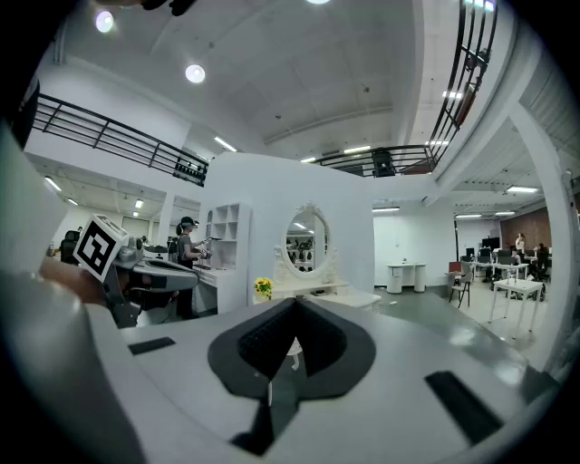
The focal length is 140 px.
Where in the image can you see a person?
[186,244]

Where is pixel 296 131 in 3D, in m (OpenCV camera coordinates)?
(0.176, -3.965, 4.825)

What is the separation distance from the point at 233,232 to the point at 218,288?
96.8 cm

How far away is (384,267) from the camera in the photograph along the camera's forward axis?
11.316 ft

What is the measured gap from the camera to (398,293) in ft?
9.748

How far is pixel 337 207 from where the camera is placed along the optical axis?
165.2cm

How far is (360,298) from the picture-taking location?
3.353 ft

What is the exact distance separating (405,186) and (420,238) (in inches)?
66.76

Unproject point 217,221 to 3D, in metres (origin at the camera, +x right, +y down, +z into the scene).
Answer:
(-1.471, -0.171, 2.478)

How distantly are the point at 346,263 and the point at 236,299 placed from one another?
1746 mm

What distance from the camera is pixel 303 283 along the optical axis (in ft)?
3.914

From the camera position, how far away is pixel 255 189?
2.351 m

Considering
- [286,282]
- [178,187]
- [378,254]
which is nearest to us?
[286,282]

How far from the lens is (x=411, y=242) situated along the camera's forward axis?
3.166 meters

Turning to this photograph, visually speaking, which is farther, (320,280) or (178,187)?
(178,187)

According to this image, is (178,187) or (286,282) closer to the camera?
(286,282)

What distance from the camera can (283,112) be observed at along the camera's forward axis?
13.109ft

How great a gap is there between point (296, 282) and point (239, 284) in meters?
1.330
